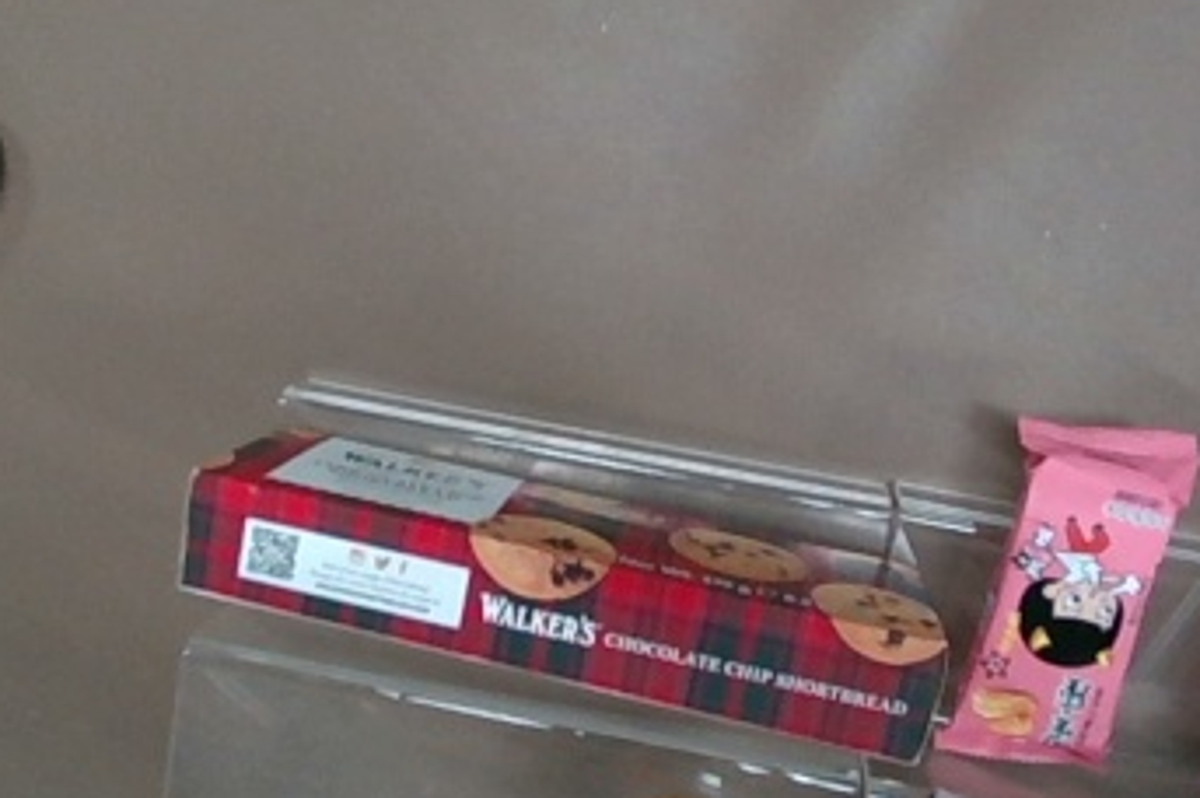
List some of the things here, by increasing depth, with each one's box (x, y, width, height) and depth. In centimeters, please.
red plaid cookie box: [182, 430, 766, 330]; 40.8 cm
pink snack packet: [938, 416, 262, 347]; 43.8 cm

